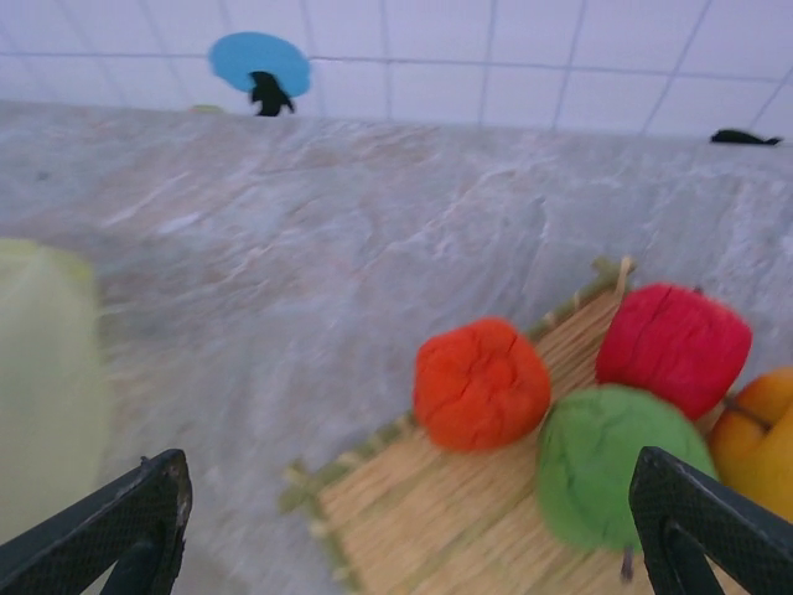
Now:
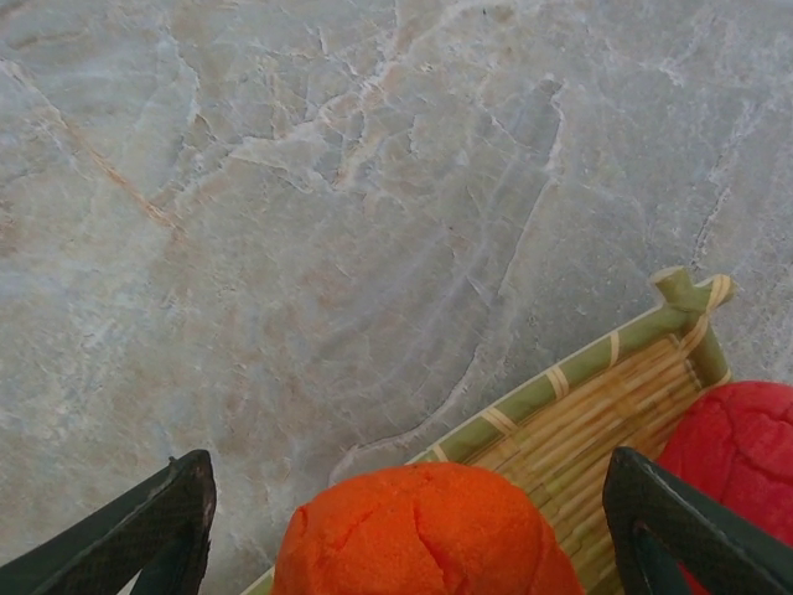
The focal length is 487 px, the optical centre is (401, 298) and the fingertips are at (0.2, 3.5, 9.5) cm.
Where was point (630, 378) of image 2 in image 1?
[590, 316]
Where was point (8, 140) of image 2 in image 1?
[296, 256]
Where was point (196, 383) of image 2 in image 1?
[374, 341]
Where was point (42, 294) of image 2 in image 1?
[311, 310]
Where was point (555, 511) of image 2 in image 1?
[561, 388]
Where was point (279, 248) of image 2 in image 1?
[409, 284]
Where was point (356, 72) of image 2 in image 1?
[440, 209]
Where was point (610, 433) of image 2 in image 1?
[586, 346]
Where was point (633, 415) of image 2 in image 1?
[599, 336]
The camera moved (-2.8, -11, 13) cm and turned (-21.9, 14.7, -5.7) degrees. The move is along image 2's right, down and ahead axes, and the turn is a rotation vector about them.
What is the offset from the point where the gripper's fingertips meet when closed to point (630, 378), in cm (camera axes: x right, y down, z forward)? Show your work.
In image 1: (590, 316)
Lens distortion: small
Corrected for the turn = (590, 316) rotated by (21.9, -14.7, 5.7) degrees = (468, 140)
Shift in y = 140 − 378 = -238 px
Pixels from centre = 140 − 298 = -158 px
Depth = (focal length × move down − pixels from centre × move ahead) / shift = (487 × (-11) − (-158) × 13) / (-238) = (-5357 − (-2054)) / (-238) = -3303 / (-238) = 13.9 cm
Right of the camera = (x − centre x) × depth / focal length = (630 − 401) × 13.9 / 487 = 6.5 cm
Down from the camera = (y − centre y) × depth / focal length = (378 − 298) × 13.9 / 487 = 2.3 cm
Offset = (right, down, depth) − fingertips = (6.5, 2.3, 13.9) − (0.2, 3.5, 9.5) = (6.3, -1.2, 4.4) cm
Is that point where the fingertips would close? no
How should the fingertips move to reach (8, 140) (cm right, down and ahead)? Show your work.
In image 1: (296, 256)
Lens distortion: small
Corrected for the turn = (296, 256) rotated by (21.9, -14.7, 5.7) degrees = (146, 14)
Shift in x = 146 − 8 = 138 px
Pixels from centre = 146 − 401 = -255 px
Depth = (focal length × move right − pixels from centre × move ahead) / shift = (487 × (-2.8) − (-255) × 13) / 138 = (-1363.6 − (-3315)) / 138 = 1951.4 / 138 = 14.1 cm
Right of the camera ≈ -11.5 cm
Down from the camera ≈ -4.7 cm
Offset = (right, down, depth) − fingertips = (-11.5, -4.7, 14.1) − (0.2, 3.5, 9.5) = (-11.7, -8.2, 4.6) cm
Is that point where the fingertips would close? no
